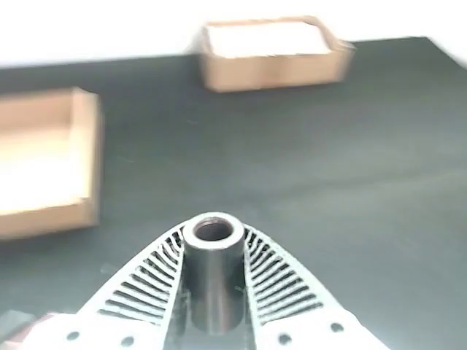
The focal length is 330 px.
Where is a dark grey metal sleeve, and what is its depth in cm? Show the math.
Pixel: (213, 292)
Endpoints: (213, 212), (213, 334)
Size in pixels = 334 − 212 = 122 px
Real size ≈ 4.2 cm
Distance = focal length × real size ÷ size in pixels = 330 × 4.2 ÷ 122 = 11.4 cm
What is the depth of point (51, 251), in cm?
31.5
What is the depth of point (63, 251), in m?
0.32
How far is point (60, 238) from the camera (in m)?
0.33
